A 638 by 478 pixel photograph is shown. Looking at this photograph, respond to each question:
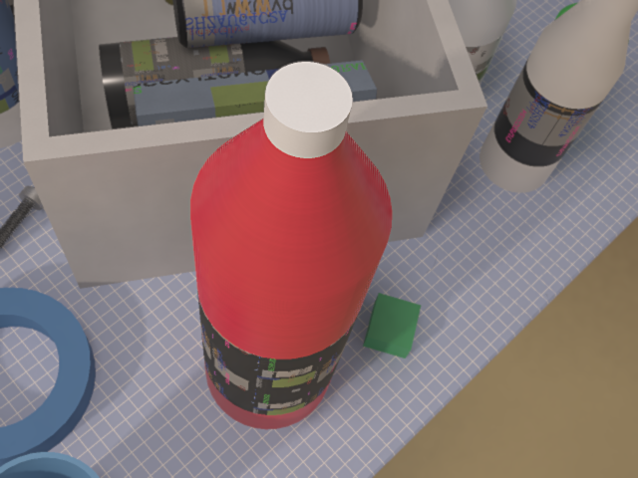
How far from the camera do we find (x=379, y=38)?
58.9cm

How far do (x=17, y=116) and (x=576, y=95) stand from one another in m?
0.40

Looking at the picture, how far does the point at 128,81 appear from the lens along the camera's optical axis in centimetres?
55.8

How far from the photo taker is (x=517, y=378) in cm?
141.2

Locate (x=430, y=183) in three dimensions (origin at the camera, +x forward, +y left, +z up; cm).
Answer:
(52.1, -7.5, 3.8)

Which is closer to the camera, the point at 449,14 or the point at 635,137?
the point at 449,14

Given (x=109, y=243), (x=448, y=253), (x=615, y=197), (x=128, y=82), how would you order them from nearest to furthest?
(x=109, y=243) < (x=128, y=82) < (x=448, y=253) < (x=615, y=197)

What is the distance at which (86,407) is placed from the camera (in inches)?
20.15

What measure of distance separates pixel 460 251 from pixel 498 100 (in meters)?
0.16

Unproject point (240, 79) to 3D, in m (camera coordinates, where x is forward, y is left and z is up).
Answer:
(0.535, 0.055, 0.111)

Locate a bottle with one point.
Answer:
(285, 248)

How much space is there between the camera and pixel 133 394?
1.711 feet

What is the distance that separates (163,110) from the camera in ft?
1.66

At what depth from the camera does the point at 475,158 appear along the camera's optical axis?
0.64m

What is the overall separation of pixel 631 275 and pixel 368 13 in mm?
1125

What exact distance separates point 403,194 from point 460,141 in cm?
6.4

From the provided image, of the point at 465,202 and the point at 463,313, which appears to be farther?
the point at 465,202

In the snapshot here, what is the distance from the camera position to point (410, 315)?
0.55 metres
